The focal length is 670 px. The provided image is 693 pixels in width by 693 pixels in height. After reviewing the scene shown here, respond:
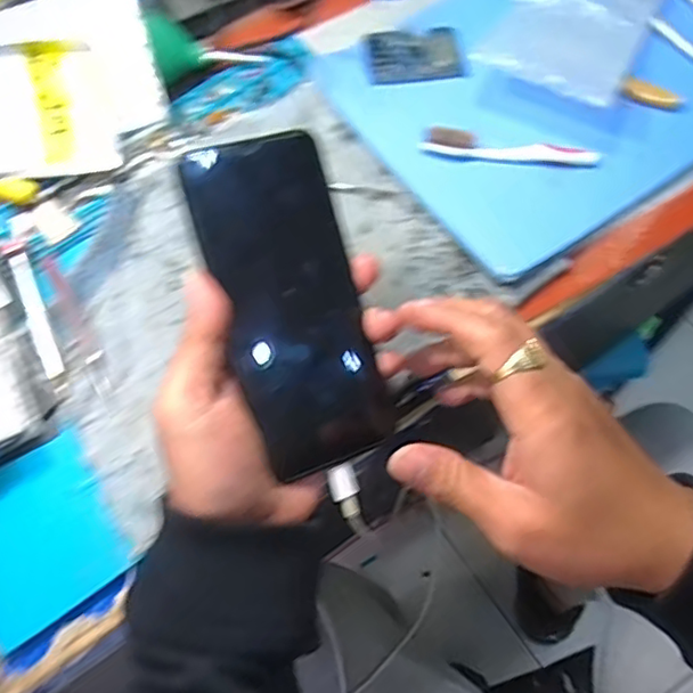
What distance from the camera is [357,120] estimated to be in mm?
438

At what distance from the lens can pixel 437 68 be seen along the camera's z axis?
45.5 centimetres

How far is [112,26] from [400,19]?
0.655 ft

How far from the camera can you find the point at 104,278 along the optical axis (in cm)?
41.1

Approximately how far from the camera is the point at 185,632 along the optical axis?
0.28 meters

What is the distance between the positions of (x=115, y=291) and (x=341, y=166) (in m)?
0.16

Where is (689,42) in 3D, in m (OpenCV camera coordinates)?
(0.230, -0.204, 0.452)

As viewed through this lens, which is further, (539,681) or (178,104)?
(539,681)

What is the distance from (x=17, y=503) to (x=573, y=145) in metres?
0.39

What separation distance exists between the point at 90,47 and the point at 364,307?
253 mm

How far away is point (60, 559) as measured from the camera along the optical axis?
351 millimetres

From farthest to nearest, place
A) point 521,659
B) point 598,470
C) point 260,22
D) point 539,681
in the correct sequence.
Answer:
point 521,659, point 539,681, point 260,22, point 598,470

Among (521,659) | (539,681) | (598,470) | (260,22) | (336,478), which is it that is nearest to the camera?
(598,470)

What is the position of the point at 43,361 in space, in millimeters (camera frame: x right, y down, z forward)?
(-174, 9, 387)

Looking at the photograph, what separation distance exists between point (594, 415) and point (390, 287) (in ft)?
0.50

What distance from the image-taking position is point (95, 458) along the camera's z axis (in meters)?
0.36

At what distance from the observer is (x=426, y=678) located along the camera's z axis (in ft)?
1.78

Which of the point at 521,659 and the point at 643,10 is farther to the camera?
the point at 521,659

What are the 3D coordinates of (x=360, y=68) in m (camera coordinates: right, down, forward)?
(0.010, -0.187, 0.454)

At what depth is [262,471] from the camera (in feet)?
1.01

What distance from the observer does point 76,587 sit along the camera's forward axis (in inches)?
13.70

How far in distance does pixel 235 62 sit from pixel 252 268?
0.22m

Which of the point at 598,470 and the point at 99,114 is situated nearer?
the point at 598,470
